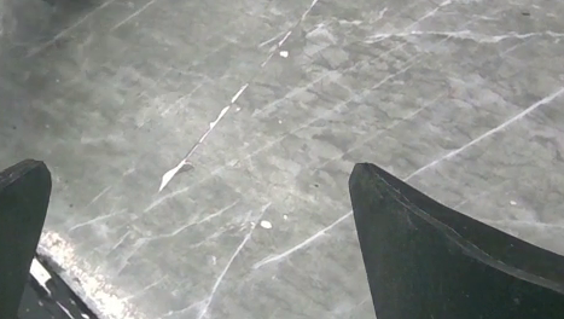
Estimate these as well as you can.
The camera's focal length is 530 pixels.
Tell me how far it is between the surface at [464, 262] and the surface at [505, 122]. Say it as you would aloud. Fourteen inches.
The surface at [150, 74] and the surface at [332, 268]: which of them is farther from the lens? The surface at [150, 74].
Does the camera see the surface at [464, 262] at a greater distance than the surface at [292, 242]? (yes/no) No.
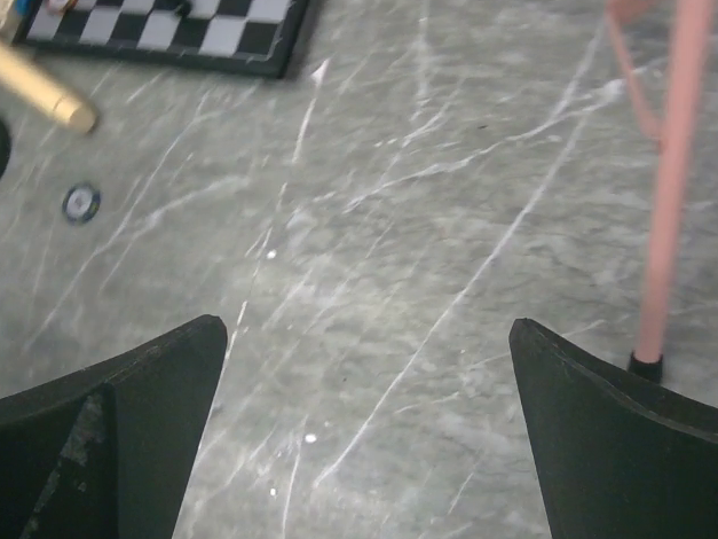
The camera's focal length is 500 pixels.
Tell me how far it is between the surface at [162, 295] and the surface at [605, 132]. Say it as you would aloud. Fourteen inches.
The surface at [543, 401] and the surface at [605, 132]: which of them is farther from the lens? The surface at [605, 132].
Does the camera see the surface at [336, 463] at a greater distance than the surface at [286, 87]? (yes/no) No.
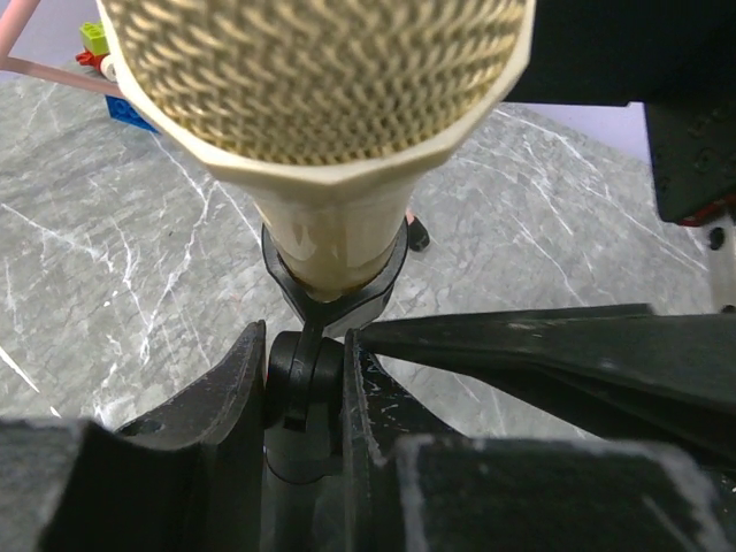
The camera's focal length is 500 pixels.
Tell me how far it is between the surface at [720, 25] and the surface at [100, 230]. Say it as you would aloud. Sixteen inches.
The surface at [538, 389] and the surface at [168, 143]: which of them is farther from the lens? The surface at [168, 143].
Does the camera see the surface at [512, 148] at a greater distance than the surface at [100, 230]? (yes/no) Yes.
